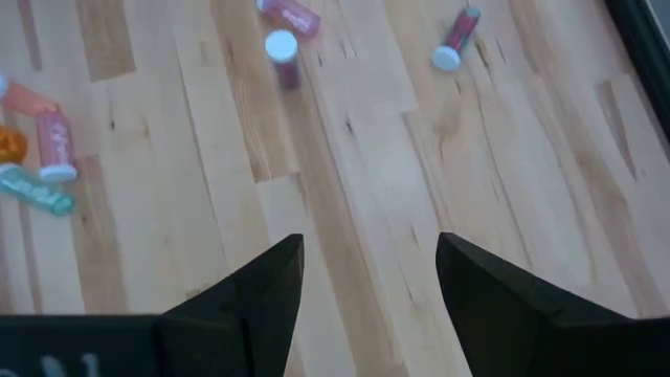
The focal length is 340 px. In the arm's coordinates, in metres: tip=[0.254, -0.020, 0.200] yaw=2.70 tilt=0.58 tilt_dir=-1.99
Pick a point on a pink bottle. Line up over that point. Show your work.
Pink bottle: at (57, 156)
Spot straight below the gripper: (356, 259)
Error right in the image ≈ -0.275 m
Error up in the image ≈ 0.091 m
Image right, in the arm's axes = (cos(yaw), sin(yaw)) = (cos(2.70), sin(2.70)) = (-0.904, 0.427)
Image up, in the arm's axes = (-sin(yaw), cos(yaw)) = (-0.427, -0.904)
Move = error right * image right + error up * image up = -0.275 * (-0.904, 0.427) + 0.091 * (-0.427, -0.904) = (0.210, -0.200) m
New position = tip + move = (0.254, -0.020) + (0.210, -0.200) = (0.464, -0.220) m
Distance to move = sqrt(0.210^2 + (-0.200)^2) = 0.290 m
Already lined up (within 0.02 m)? 0.290 >= 0.02, so no
